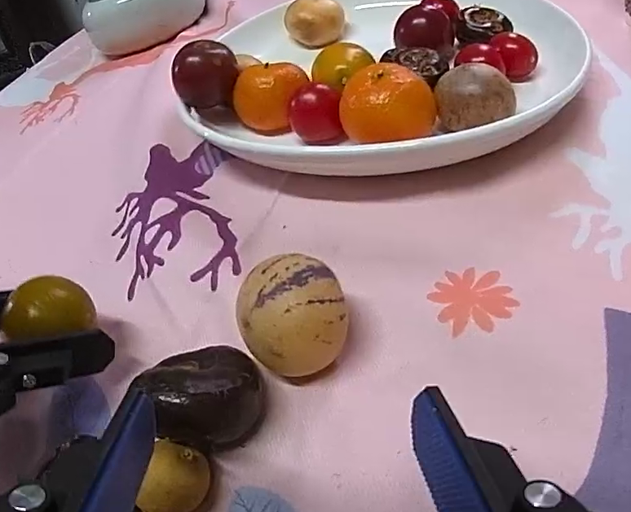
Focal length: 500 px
- lens-to-spot at pixel 42,114 distance: 0.420 meters
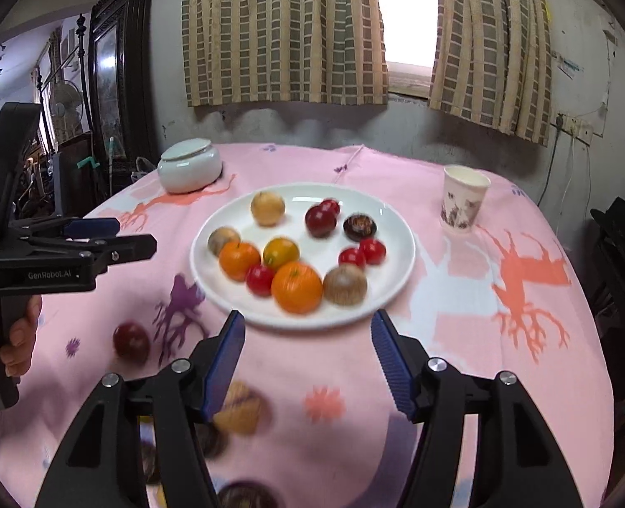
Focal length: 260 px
- lens-to-spot at pixel 403,66 distance: 0.725 meters
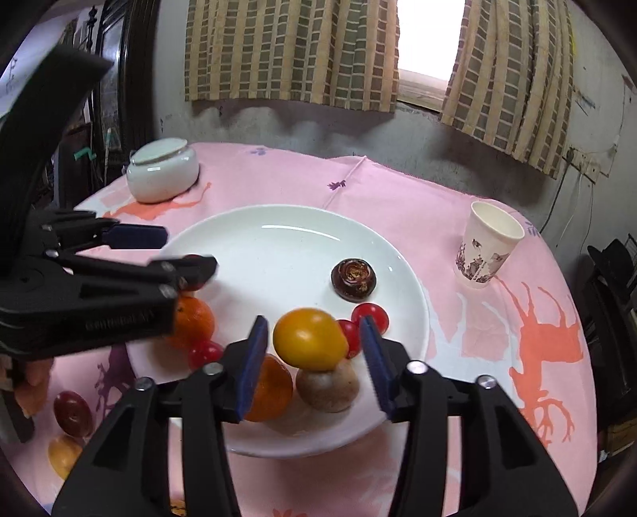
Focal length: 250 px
- lens-to-spot at pixel 194,310 distance: 0.161 meters
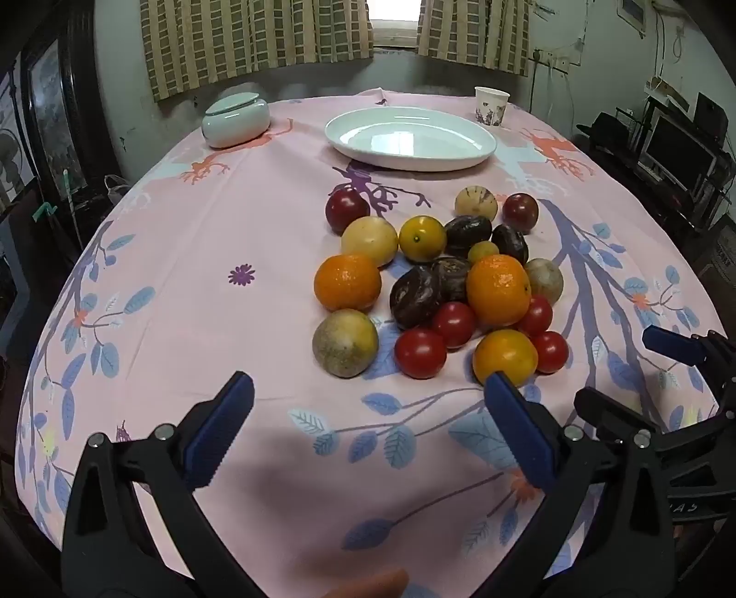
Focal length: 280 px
- lens-to-spot at pixel 275,292 distance: 0.215 meters
